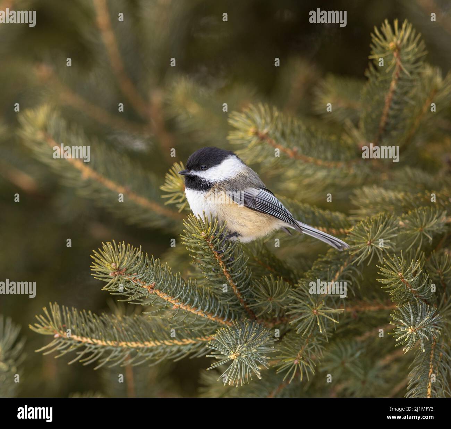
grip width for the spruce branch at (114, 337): 1.4 inches
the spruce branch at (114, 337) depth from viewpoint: 16.9 inches
